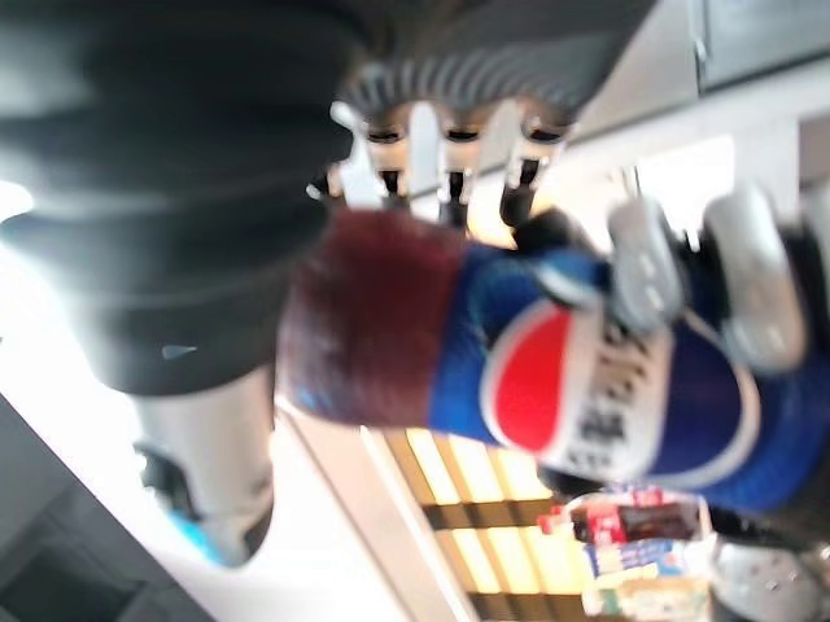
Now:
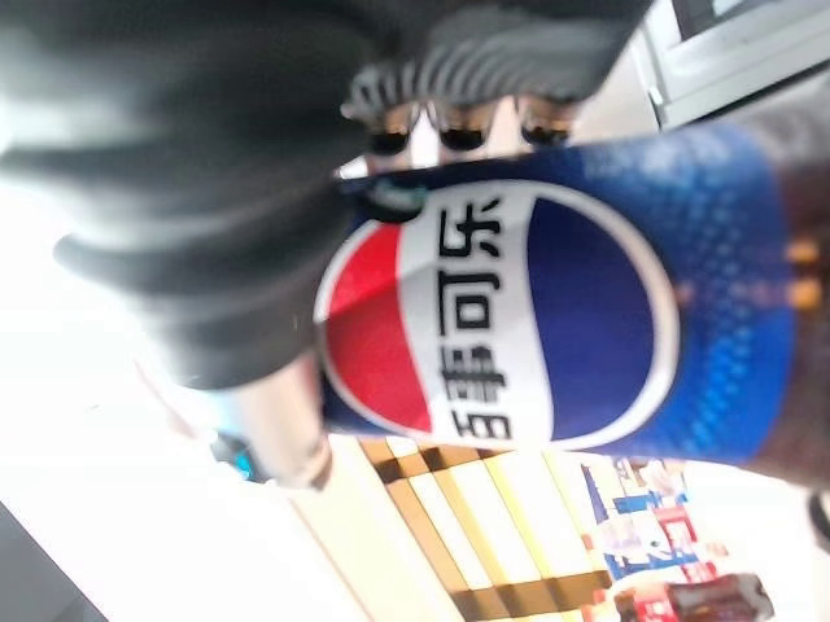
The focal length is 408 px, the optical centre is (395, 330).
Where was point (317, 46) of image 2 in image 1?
on the gripper
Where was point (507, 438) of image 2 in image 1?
moved
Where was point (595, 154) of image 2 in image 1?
moved
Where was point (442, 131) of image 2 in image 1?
on the gripper
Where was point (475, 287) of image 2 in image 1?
moved
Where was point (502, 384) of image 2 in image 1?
moved
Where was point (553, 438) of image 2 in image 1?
moved
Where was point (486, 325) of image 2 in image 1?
moved
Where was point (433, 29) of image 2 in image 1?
on the gripper
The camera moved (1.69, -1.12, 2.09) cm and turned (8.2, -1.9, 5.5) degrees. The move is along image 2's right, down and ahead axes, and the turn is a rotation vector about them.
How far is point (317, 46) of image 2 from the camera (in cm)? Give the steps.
Match in image 1: it moves with the camera, so can't triangulate
Estimated depth ≈ 4.8 cm
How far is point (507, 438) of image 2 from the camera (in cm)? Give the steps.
Match in image 1: it moved, so can't triangulate
Estimated depth ≈ 8.7 cm
